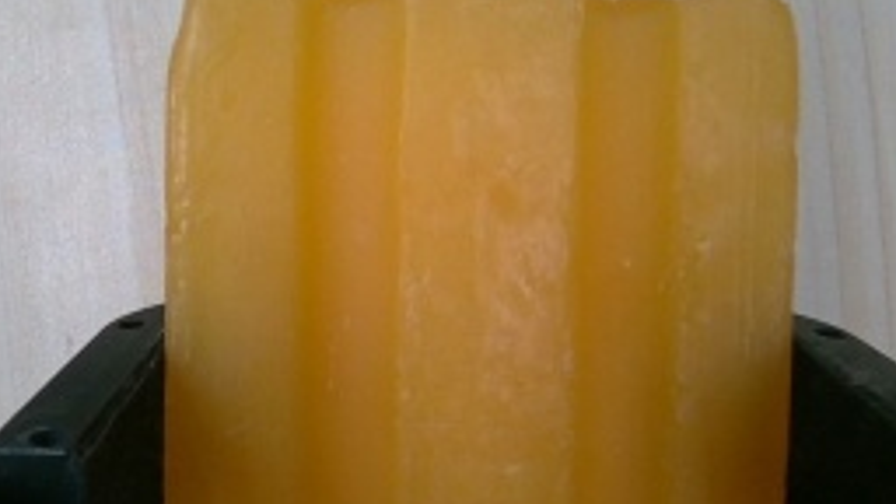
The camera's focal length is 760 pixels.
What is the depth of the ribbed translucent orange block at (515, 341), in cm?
7.7
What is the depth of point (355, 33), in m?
0.076
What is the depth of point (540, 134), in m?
0.074
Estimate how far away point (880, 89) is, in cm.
17.3
